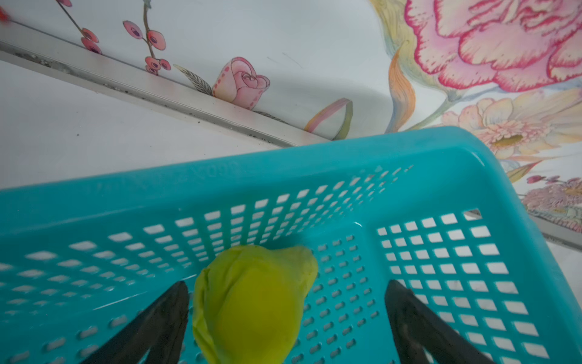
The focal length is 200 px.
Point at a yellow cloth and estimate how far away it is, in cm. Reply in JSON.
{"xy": [251, 288], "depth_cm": 9.7}
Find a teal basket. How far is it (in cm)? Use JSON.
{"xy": [403, 206], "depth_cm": 16.3}
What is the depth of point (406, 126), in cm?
21.6
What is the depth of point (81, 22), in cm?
17.5
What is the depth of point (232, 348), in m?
0.09
